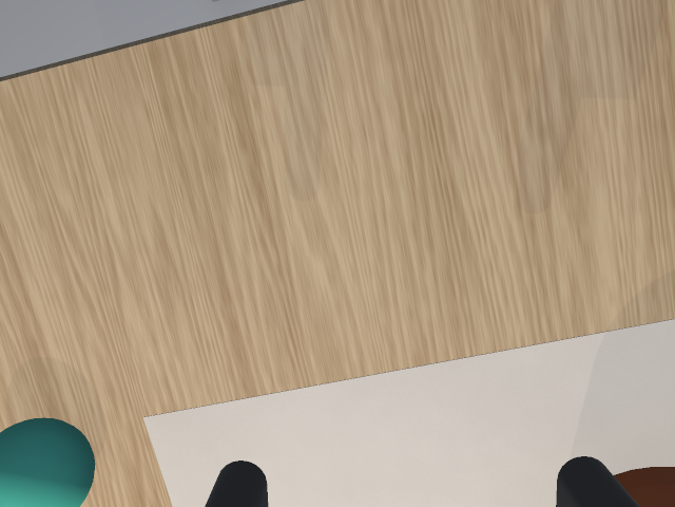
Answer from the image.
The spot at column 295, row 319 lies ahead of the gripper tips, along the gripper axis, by 0.084 metres.
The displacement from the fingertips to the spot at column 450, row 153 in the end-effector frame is 0.020 metres to the right, 0.072 metres up and 0.077 metres forward.
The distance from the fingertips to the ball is 0.136 metres.
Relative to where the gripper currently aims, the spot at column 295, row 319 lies 0.032 metres to the left and 0.014 metres up.
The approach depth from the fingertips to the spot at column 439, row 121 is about 0.077 metres.
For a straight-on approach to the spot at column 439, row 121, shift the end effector 0.016 metres to the right and 0.082 metres up.
